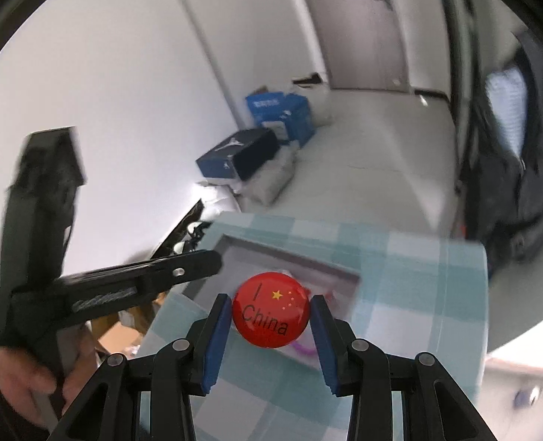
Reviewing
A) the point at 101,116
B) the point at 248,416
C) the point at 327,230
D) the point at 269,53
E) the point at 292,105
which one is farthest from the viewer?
the point at 269,53

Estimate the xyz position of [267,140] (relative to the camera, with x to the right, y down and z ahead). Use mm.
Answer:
(-21, -392, 1077)

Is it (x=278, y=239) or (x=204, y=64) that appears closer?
(x=278, y=239)

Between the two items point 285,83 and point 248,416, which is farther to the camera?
point 285,83

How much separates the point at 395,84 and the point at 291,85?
1.222 m

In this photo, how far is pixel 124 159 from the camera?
0.783 meters

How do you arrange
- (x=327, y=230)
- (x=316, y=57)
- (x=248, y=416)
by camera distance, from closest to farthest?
1. (x=248, y=416)
2. (x=327, y=230)
3. (x=316, y=57)

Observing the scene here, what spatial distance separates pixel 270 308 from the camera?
11.1 cm

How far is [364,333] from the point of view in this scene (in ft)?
0.688

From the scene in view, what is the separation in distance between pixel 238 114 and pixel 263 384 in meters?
1.354

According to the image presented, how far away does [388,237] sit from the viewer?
278 millimetres

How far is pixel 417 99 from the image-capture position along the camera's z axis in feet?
5.043

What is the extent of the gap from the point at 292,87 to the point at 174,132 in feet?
2.621

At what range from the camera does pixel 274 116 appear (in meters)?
1.239

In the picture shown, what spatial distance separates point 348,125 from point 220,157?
94.5 cm

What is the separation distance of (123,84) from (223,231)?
844 mm

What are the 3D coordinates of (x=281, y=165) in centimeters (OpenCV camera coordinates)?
(4.9, -26.0, 107.3)

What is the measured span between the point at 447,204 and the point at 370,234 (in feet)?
2.530

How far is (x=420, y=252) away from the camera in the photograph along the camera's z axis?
0.247 metres

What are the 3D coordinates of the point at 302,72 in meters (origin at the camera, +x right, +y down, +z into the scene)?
(0.273, -1.329, 1.733)

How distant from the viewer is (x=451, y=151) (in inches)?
38.09

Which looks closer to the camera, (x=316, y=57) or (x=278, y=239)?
(x=278, y=239)

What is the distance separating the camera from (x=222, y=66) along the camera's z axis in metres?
1.077
